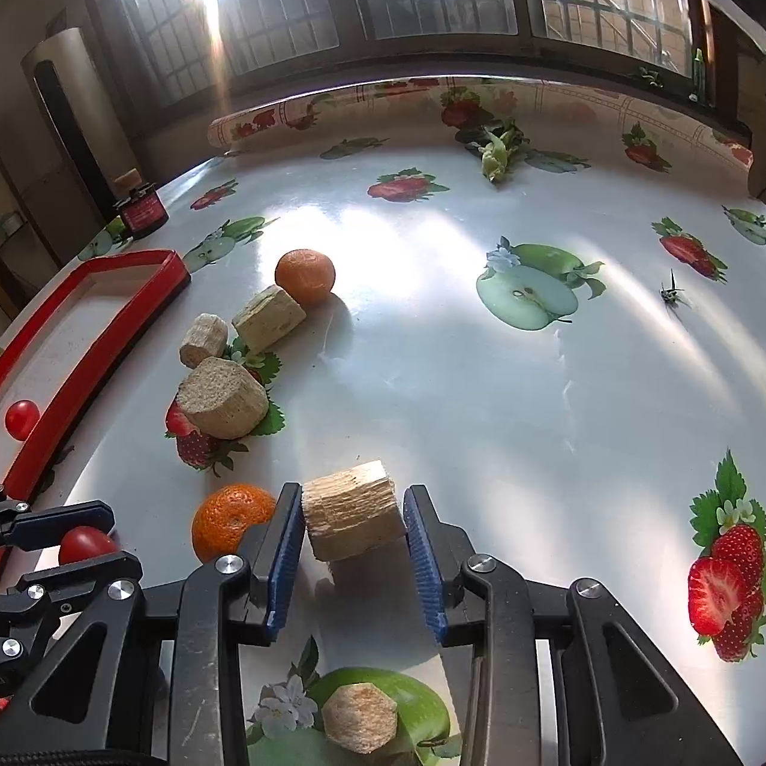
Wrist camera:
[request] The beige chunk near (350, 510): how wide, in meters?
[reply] About 0.029 m.
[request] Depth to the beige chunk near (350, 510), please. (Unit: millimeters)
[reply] Its depth is about 109 mm.
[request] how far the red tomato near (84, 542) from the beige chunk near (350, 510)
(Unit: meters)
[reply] approx 0.118 m
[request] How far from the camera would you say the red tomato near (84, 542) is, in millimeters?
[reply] I'd estimate 118 mm.
